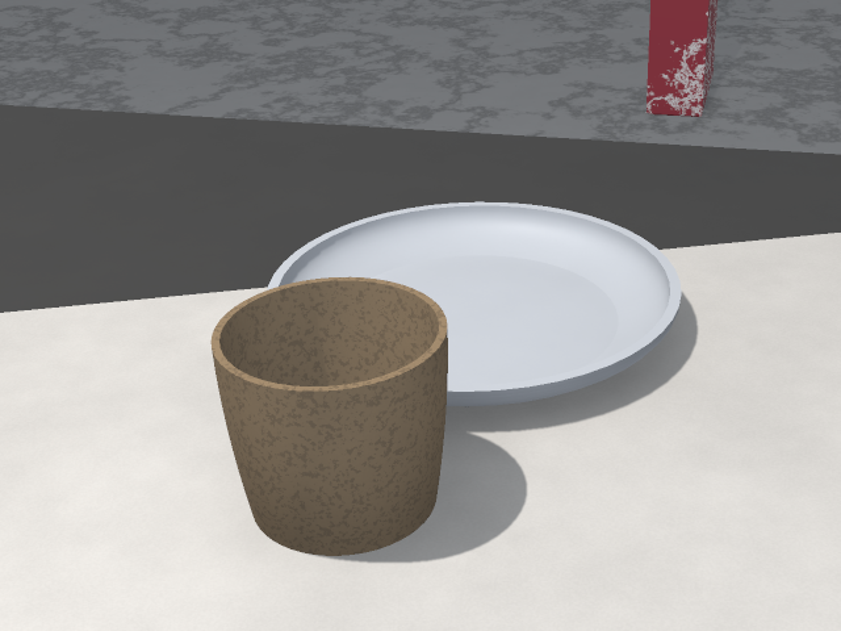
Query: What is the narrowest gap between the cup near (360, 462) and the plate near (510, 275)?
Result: roughly 0.9 centimeters
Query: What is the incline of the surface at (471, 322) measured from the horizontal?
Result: roughly 0 deg
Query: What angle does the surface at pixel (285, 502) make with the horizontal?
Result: roughly 83 deg
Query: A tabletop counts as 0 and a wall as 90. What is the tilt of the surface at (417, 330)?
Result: roughly 88 deg
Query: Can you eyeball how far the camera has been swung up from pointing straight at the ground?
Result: roughly 62 deg
